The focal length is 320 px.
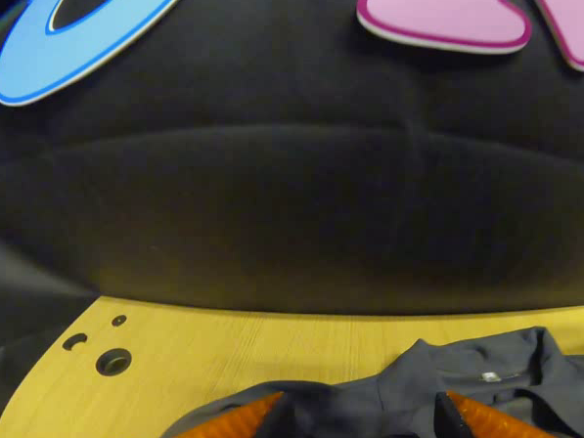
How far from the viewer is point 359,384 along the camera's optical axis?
0.834ft

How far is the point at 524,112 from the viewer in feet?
0.56

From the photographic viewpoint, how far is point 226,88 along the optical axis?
210mm

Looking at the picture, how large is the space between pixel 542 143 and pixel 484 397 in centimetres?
26.0

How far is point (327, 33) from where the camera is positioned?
0.573ft

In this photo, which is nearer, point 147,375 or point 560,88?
point 560,88

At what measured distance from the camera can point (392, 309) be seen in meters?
0.32

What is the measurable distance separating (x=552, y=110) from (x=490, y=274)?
7.66 inches

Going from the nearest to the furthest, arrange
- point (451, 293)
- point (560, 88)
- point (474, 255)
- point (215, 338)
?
point (560, 88), point (474, 255), point (451, 293), point (215, 338)

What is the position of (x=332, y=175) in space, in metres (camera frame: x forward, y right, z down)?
(0.237, 0.029, -0.038)

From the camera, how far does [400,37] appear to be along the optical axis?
0.16 m

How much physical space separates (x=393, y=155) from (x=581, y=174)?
0.559 ft

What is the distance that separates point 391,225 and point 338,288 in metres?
0.10

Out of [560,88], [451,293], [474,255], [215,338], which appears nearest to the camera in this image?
[560,88]

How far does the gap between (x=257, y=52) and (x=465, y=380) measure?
0.37 metres

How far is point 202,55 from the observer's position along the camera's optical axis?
197mm

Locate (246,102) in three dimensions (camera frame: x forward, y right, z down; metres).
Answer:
(0.214, -0.037, -0.096)

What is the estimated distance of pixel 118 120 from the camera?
9.24 inches

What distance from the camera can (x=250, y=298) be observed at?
349mm

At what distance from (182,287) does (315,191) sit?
0.730 ft

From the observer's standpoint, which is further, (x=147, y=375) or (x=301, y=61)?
(x=147, y=375)

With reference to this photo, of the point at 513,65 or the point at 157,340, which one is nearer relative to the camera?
the point at 513,65

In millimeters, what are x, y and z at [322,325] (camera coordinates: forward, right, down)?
(350, 33, 142)
